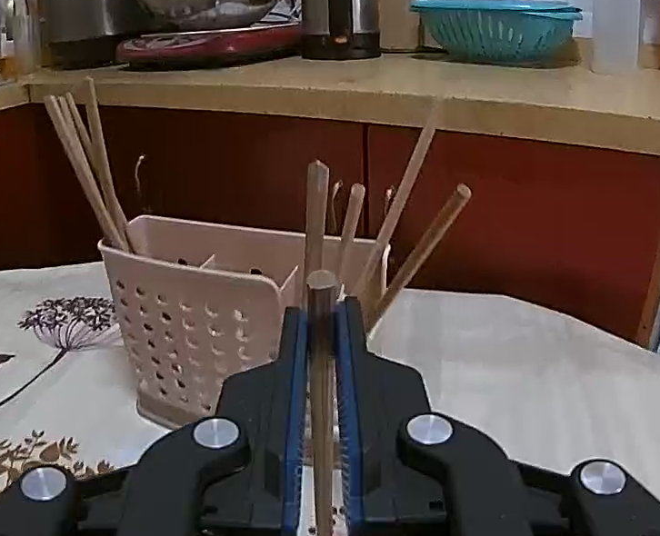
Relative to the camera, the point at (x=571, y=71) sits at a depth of 0.793 m.
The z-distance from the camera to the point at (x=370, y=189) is 0.689 m.
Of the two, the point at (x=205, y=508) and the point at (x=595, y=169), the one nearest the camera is the point at (x=205, y=508).
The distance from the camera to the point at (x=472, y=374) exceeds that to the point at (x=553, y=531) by 0.383 m.
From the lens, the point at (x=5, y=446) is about 0.362 m away.
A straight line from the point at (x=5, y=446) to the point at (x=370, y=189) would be 0.503 m long.
